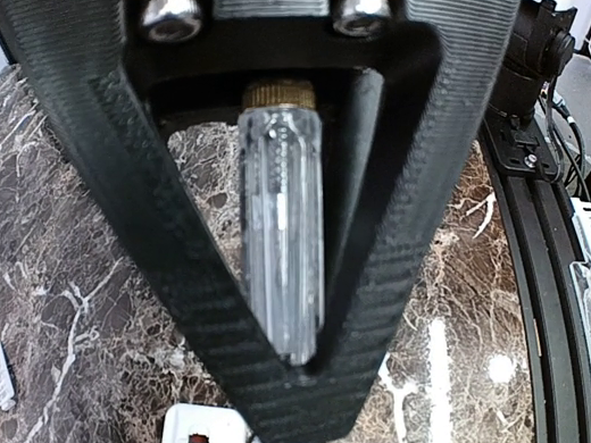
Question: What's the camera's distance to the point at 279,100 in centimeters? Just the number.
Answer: 6.1

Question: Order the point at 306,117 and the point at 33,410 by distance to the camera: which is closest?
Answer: point at 306,117

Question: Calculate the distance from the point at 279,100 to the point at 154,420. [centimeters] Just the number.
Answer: 23.0

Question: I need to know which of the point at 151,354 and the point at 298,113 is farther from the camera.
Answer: point at 151,354

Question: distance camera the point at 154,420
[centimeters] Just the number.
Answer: 21.5

